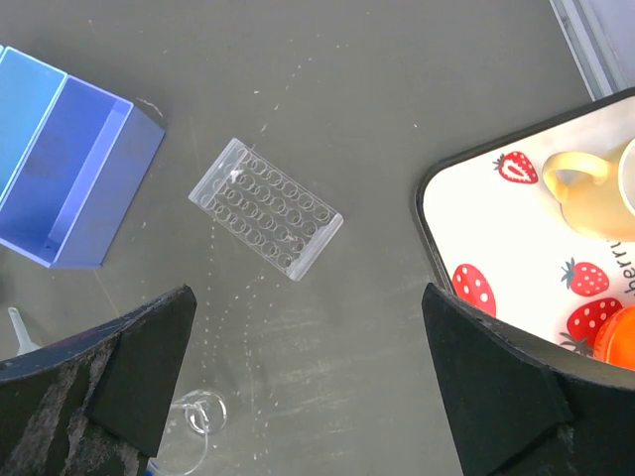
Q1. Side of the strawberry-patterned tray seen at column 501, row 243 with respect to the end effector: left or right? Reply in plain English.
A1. The strawberry-patterned tray is positioned to the gripper's right.

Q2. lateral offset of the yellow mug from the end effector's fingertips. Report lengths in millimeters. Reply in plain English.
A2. The sideways correction needed to align the end effector with the yellow mug is 225 mm right.

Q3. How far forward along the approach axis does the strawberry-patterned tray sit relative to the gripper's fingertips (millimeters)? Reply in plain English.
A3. In the pointing direction, the distance still to close between the jaws and the strawberry-patterned tray is 157 mm.

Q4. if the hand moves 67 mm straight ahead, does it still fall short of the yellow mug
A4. yes

